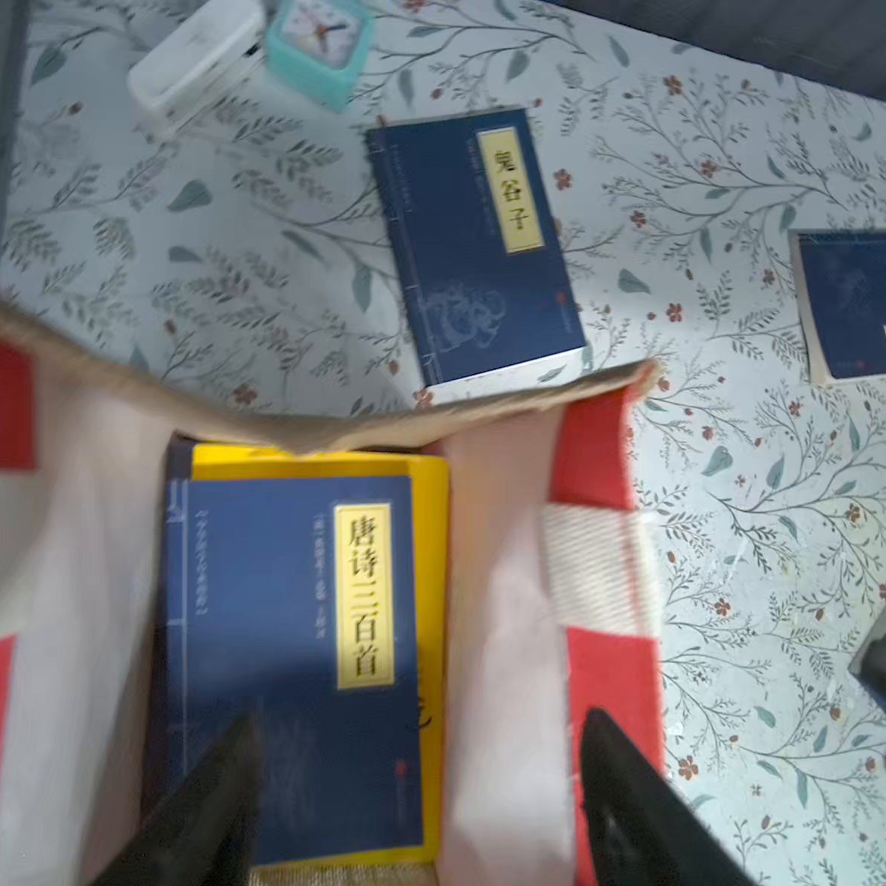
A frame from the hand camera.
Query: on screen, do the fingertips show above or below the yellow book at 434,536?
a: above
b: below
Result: b
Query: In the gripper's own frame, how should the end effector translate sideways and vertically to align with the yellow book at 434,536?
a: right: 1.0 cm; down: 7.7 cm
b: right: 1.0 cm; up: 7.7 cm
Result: a
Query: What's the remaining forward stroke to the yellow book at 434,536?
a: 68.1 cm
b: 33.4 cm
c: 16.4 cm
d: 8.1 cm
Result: c
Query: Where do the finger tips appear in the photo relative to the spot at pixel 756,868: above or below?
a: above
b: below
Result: a
